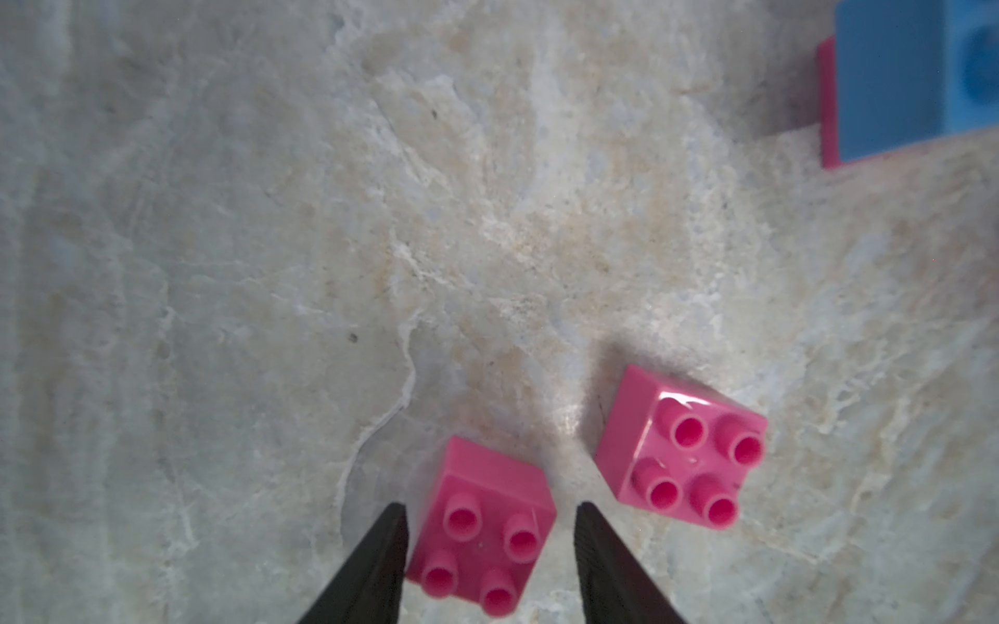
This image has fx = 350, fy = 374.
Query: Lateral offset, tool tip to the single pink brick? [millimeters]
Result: 3 to the left
